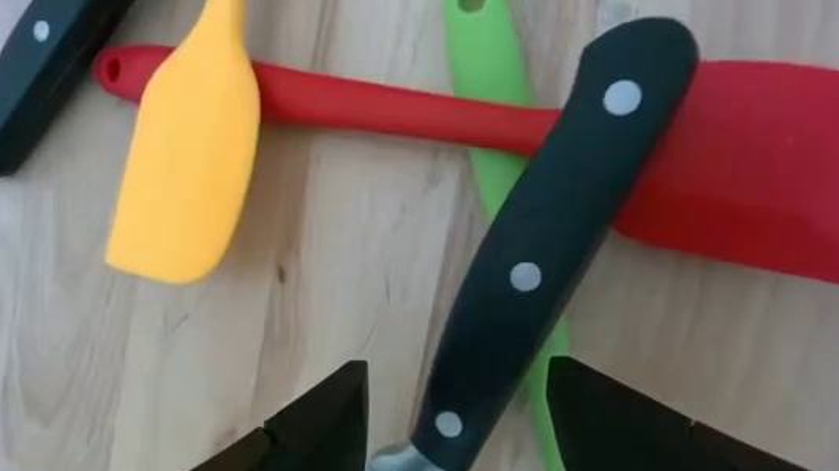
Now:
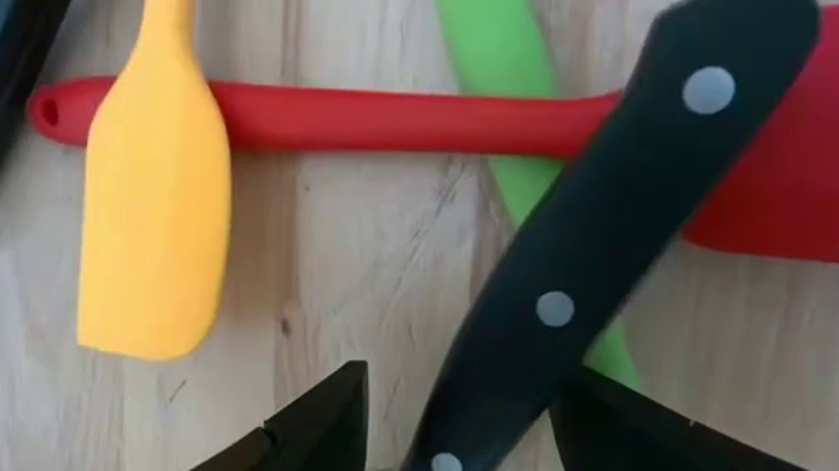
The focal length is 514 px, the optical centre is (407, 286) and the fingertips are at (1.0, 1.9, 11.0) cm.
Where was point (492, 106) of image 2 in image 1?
[478, 108]
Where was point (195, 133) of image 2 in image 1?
[233, 102]
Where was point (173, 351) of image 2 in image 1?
[185, 277]
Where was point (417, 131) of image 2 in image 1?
[415, 119]
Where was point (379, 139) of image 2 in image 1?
[384, 122]
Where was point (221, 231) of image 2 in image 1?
[243, 181]
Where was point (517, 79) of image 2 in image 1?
[500, 89]
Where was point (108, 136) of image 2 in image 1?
[159, 96]
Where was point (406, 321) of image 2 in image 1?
[386, 281]
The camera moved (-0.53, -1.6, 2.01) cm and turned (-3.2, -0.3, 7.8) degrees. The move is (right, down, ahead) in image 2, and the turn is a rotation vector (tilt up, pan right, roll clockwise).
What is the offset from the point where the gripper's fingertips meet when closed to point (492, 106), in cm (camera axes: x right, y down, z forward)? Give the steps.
In image 1: (478, 108)
Lens distortion: small
With the camera's turn undone = (478, 108) rotated by (3.2, 0.3, -7.8) degrees = (455, 67)
Parallax in y = 67 − 106 = -39 px
Pixels from centre = 67 − 286 = -219 px
Depth = (focal length × move down − pixels from centre × move ahead) ÷ parallax = (514 × (-1.6) − (-219) × 2.01) ÷ (-39) = (-822.4 − (-440.19)) ÷ (-39) = -382.21 ÷ (-39) = 9.8 cm
Right of the camera = (x − centre x) × depth ÷ focal length = (492 − 407) × 9.8 ÷ 514 = 1.6 cm
Down from the camera = (y − centre y) × depth ÷ focal length = (106 − 286) × 9.8 ÷ 514 = -3.4 cm
Offset = (right, down, depth) − fingertips = (1.6, -3.4, 9.8) − (1.0, 1.9, 11.0) = (0.6, -5.3, -1.2) cm
Would closing now pinch that exact spot? no
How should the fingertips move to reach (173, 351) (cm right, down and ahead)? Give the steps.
In image 1: (185, 277)
Lens distortion: small
With the camera's turn undone = (185, 277) rotated by (3.2, 0.3, -7.8) degrees = (187, 278)
Parallax in y = 278 − 351 = -73 px
Pixels from centre = 278 − 286 = -8 px
Depth = (focal length × move down − pixels from centre × move ahead) ÷ parallax = (514 × (-1.6) − (-8) × 2.01) ÷ (-73) = (-822.4 − (-16.08)) ÷ (-73) = -806.32 ÷ (-73) = 11.0 cm
Right of the camera = (x − centre x) × depth ÷ focal length = (173 − 407) × 11.0 ÷ 514 = -5.0 cm
Down from the camera = (y − centre y) × depth ÷ focal length = (351 − 286) × 11.0 ÷ 514 = 1.4 cm
Offset = (right, down, depth) − fingertips = (-5.0, 1.4, 11.0) − (1.0, 1.9, 11.0) = (-6.0, -0.5, 0.0) cm
Would closing now pinch that exact spot? no
